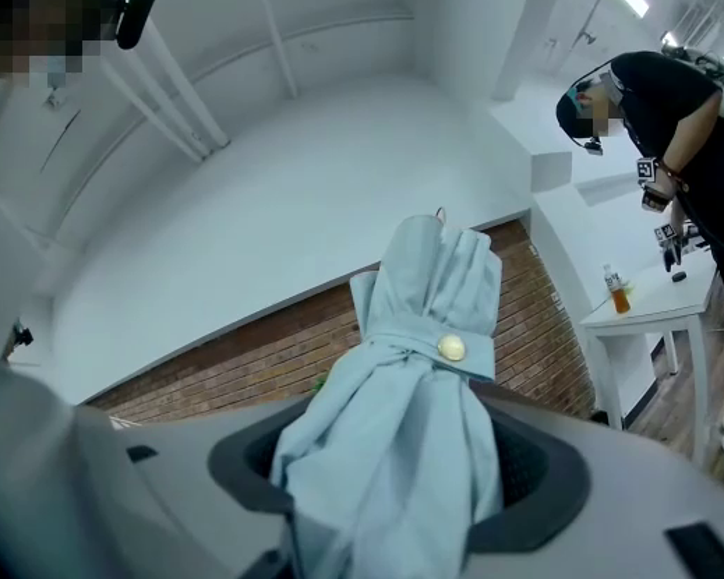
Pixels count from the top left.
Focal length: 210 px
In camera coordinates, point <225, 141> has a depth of 130.4 centimetres.
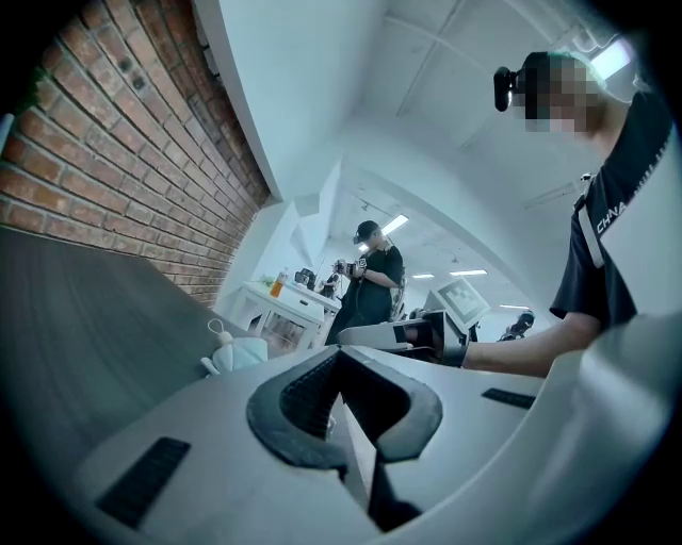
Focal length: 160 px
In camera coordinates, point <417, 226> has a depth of 357.7 centimetres.
